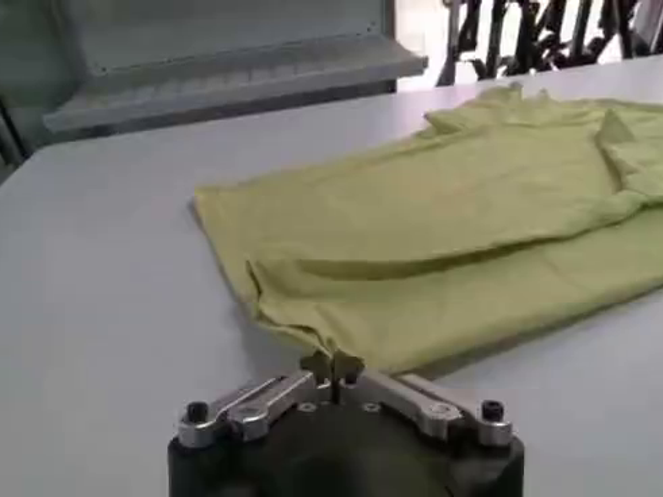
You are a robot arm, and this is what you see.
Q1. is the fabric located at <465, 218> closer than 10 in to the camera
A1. No.

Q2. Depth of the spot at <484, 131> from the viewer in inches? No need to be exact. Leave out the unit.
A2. 20

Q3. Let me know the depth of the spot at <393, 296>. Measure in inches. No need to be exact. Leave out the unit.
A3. 11

